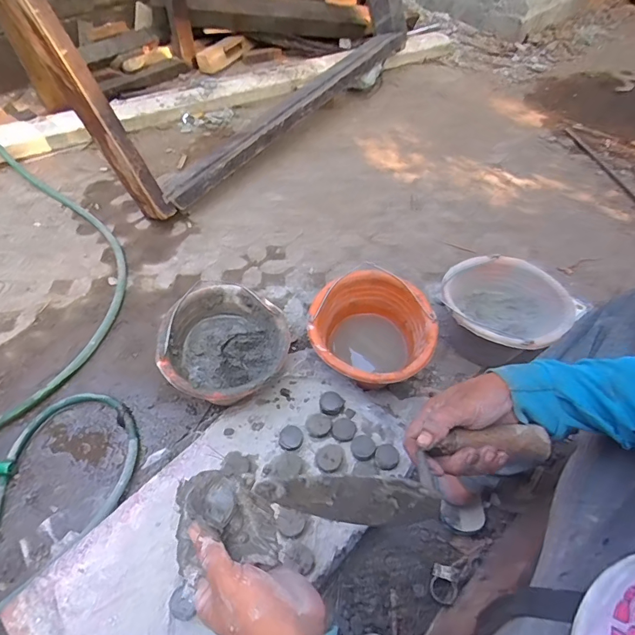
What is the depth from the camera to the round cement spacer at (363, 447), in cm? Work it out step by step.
Opposite edges: (363, 434), (363, 461)
Real size parallel to the image plane ~ 4.9 cm
Size in pixels = 461 - 434 = 27 px
Focal length ~ 420 px
Depth = focal length * real size / size in pixels = 420 * 4.9 / 27 = 76.2 cm
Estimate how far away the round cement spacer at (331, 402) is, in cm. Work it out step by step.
Opposite edges: (319, 403), (344, 403)
Real size parallel to the image plane ~ 5.1 cm
Size in pixels = 344 - 319 = 25 px
Depth = focal length * real size / size in pixels = 420 * 5.1 / 25 = 85.7 cm
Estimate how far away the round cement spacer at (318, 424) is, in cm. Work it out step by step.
Opposite edges: (305, 425), (331, 425)
Real size parallel to the image plane ~ 5.0 cm
Size in pixels = 331 - 305 = 26 px
Depth = focal length * real size / size in pixels = 420 * 5.0 / 26 = 80.8 cm
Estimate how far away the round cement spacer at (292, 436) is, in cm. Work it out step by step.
Opposite edges: (290, 425), (290, 451)
Real size parallel to the image plane ~ 4.9 cm
Size in pixels = 451 - 425 = 26 px
Depth = focal length * real size / size in pixels = 420 * 4.9 / 26 = 79.2 cm
